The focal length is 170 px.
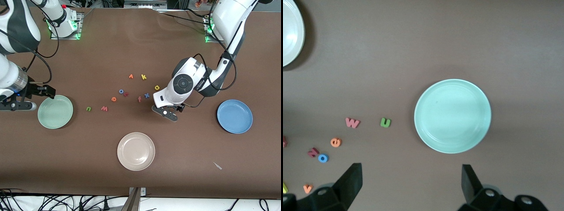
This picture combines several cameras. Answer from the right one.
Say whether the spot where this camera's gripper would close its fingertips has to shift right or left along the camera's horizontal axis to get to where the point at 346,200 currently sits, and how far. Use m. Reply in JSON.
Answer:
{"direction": "left", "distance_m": 0.045}

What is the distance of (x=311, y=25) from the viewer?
41.9 centimetres

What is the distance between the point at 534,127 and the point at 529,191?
20.1 cm

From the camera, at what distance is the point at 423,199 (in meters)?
0.517

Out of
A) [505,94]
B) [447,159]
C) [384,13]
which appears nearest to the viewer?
[384,13]

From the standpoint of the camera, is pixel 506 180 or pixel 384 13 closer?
pixel 384 13

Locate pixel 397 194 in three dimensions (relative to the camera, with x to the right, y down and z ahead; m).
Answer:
(-0.081, 0.267, 0.513)

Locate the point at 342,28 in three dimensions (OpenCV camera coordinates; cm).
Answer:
(-20.6, -19.4, 42.0)

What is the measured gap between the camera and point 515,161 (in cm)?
49.2

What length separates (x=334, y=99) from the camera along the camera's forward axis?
1.491 ft

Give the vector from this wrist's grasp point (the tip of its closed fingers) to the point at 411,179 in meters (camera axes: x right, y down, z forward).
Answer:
(-0.028, 0.157, 0.339)

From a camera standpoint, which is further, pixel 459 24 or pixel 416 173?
pixel 416 173

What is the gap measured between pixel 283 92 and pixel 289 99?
22 mm

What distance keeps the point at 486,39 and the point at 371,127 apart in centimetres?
38.3

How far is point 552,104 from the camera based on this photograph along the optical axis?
1.507 feet

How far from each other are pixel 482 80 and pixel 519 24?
162 mm

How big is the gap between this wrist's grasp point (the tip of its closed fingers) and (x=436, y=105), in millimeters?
299

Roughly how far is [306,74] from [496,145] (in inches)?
21.79

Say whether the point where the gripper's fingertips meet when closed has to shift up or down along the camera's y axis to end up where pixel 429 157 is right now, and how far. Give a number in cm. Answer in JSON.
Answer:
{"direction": "down", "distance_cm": 8.7}

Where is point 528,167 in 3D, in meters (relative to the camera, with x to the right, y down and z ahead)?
(0.305, 0.180, 0.495)

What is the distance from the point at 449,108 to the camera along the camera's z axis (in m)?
0.456

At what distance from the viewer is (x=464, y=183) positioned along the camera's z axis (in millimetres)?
138

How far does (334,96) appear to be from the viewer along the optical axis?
0.453m

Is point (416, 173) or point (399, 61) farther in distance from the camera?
point (416, 173)

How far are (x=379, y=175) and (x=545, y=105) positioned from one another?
511 mm

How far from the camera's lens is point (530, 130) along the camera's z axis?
0.474 metres

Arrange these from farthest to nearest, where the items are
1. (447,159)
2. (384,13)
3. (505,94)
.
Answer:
(447,159)
(505,94)
(384,13)
